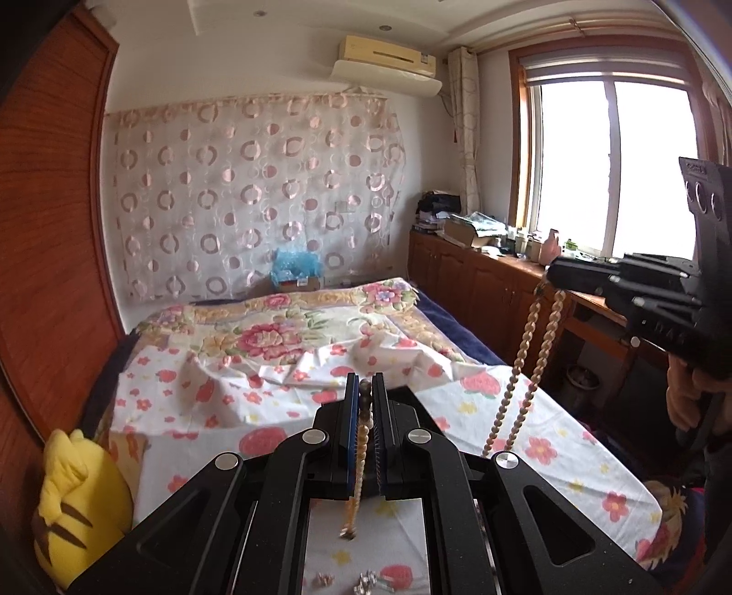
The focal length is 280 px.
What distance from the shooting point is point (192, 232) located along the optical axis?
1.671 metres

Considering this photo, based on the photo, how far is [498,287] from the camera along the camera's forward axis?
155.2 centimetres

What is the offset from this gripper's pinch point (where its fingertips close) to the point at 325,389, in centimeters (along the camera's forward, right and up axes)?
(71.9, -12.5, -21.0)

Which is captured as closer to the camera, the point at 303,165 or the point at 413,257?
the point at 303,165

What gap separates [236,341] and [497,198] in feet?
6.530

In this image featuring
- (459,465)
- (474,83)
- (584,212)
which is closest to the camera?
(459,465)

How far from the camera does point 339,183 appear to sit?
195.2 cm

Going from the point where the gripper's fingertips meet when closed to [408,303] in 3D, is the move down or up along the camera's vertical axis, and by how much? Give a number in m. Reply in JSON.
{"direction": "up", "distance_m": 0.073}

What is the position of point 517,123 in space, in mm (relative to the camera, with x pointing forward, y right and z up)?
(1475, 1096, 1351)

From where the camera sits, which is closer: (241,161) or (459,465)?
(459,465)

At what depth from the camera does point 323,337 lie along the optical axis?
114.7cm

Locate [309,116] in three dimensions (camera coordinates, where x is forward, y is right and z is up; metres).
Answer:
(1.649, -0.405, 1.403)

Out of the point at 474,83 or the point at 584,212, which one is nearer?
the point at 584,212

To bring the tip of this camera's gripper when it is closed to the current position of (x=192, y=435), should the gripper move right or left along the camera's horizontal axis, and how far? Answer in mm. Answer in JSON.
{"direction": "left", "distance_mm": 260}

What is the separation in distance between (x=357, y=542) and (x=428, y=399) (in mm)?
266

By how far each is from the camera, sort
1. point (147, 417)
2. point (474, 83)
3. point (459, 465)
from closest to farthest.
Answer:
point (459, 465), point (147, 417), point (474, 83)

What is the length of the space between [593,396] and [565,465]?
1.423 m

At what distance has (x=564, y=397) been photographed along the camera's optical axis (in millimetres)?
1312

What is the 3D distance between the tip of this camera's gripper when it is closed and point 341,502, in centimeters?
24.0

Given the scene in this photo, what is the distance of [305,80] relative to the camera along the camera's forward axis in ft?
4.946

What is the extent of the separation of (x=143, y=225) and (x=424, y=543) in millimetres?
2247

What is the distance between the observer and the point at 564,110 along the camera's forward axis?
3.977ft

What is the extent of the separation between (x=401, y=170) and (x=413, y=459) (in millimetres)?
2333

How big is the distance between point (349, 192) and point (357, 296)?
97.3cm

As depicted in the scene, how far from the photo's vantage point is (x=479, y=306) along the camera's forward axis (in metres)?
1.730

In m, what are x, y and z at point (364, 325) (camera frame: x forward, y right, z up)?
(1.250, -0.004, -0.062)

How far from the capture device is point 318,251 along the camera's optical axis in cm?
213.3
